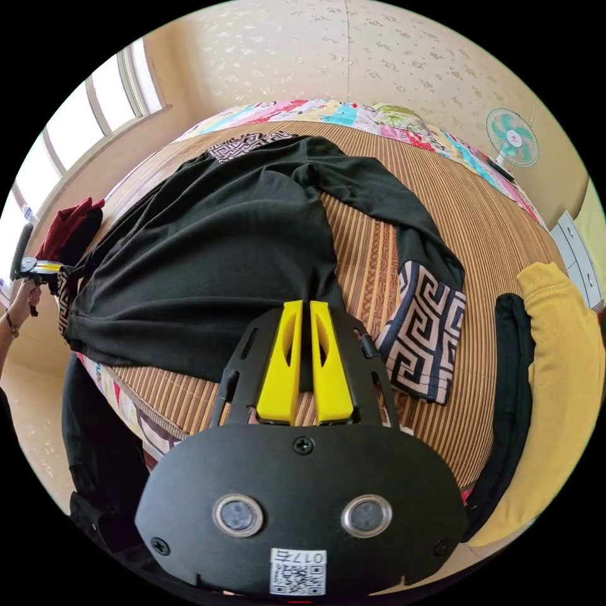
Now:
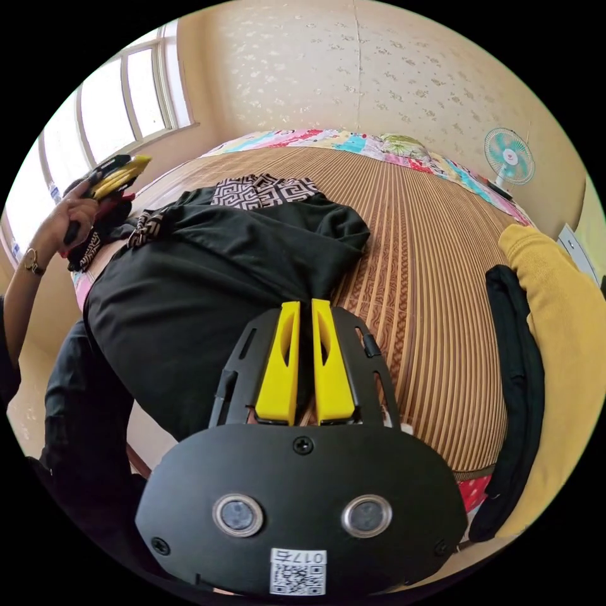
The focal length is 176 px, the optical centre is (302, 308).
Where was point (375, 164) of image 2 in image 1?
[370, 139]
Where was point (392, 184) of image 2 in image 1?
[393, 166]
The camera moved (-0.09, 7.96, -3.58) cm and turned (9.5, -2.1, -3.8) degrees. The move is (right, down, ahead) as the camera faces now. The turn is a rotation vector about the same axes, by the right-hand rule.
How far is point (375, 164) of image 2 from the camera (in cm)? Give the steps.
In image 1: (370, 139)
Lens distortion: too large to triangulate
Depth by eye ≈ 53.1 cm
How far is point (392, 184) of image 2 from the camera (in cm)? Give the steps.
In image 1: (393, 166)
Lens distortion: too large to triangulate
Depth by eye ≈ 41.2 cm
